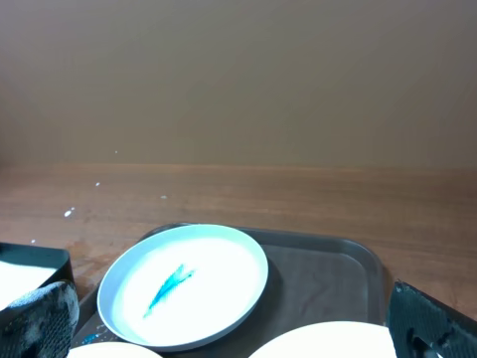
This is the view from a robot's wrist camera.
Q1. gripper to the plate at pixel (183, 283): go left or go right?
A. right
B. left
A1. B

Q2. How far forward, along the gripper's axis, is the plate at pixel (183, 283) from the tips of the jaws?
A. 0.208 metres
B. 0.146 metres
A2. A

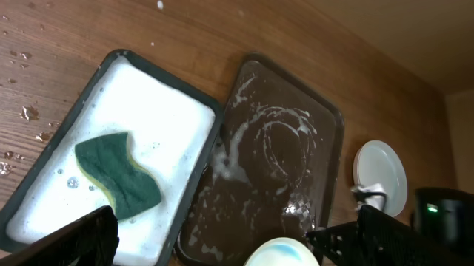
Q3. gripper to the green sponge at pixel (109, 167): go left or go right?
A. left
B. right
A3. A

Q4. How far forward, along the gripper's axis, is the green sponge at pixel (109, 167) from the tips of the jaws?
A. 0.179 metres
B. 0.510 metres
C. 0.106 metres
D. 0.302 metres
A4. A

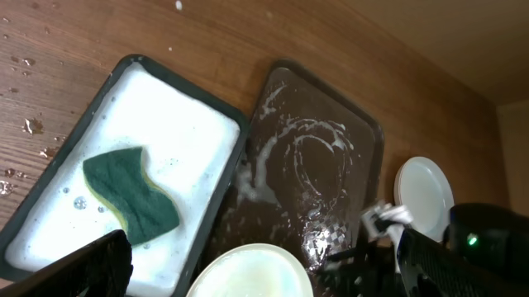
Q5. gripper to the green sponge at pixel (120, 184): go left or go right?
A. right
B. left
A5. B

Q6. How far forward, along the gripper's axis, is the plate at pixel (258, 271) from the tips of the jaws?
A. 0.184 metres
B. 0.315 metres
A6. A

